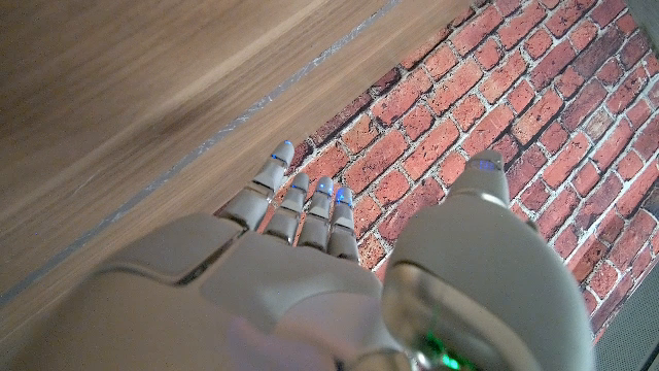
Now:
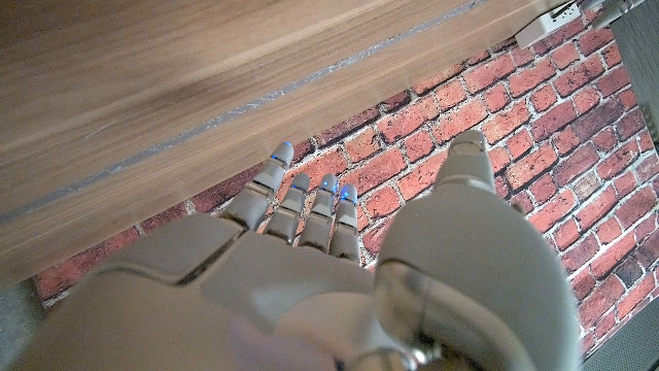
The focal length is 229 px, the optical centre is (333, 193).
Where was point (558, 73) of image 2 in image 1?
[549, 14]
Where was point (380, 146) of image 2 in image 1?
[378, 132]
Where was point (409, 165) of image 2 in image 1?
[411, 144]
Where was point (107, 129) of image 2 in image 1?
[95, 178]
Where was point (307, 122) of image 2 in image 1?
[300, 123]
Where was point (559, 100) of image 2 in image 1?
[555, 42]
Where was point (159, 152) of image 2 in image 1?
[155, 188]
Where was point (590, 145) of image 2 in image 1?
[595, 82]
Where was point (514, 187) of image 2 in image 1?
[523, 142]
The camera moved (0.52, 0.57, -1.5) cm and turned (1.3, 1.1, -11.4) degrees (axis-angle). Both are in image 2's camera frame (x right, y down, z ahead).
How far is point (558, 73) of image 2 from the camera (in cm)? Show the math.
In image 1: (549, 14)
Lens distortion: small, but non-square pixels can throw off triangulation
Depth by eye ≈ 69.1 cm
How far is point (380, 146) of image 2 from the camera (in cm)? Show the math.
In image 1: (378, 132)
Lens distortion: small
Corrected for the turn = (378, 132) rotated by (-1.3, -1.1, 11.4) degrees = (384, 147)
Parallax in x = 384 - 380 = 4 px, too small to triangulate
Depth by eye ≈ 57.0 cm
